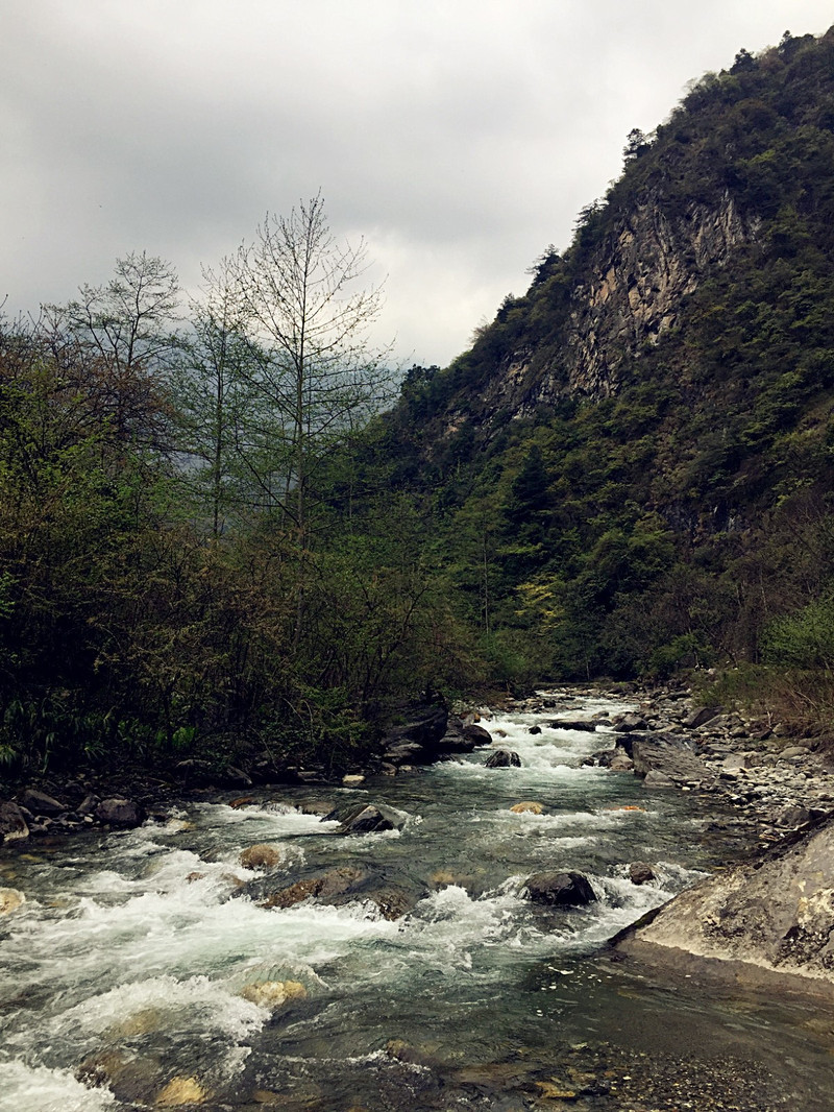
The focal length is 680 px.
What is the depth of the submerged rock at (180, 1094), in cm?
380.1
